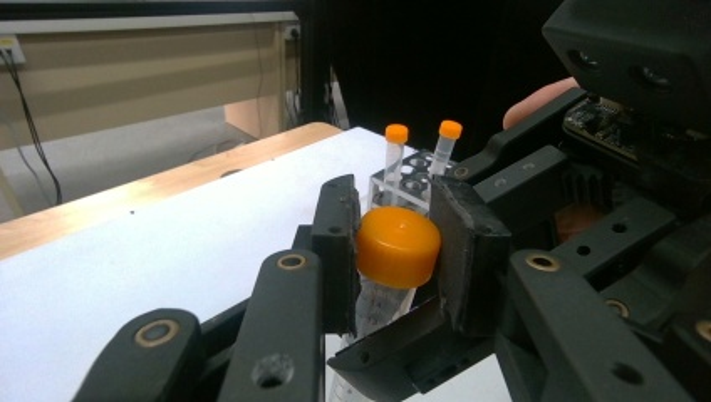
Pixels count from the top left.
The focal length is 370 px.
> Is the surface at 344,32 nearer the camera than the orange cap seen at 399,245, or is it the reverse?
The orange cap seen at 399,245
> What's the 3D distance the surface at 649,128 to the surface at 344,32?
152.5 cm
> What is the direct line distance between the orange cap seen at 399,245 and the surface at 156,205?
41.9 cm
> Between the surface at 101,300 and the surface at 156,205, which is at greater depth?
The surface at 156,205
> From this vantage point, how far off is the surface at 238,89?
171.1 cm
